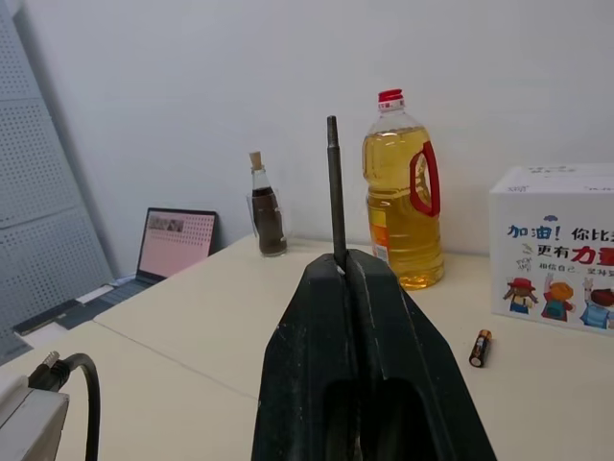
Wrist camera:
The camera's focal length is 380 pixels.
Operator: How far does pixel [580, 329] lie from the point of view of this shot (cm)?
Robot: approx. 39.0 cm
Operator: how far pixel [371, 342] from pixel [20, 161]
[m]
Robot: approx. 1.493 m
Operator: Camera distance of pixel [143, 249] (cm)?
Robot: approx. 114.4 cm
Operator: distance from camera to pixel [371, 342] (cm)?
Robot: approx. 6.3 cm
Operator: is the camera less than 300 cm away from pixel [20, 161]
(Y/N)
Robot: Y
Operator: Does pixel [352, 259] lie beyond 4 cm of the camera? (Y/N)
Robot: Y
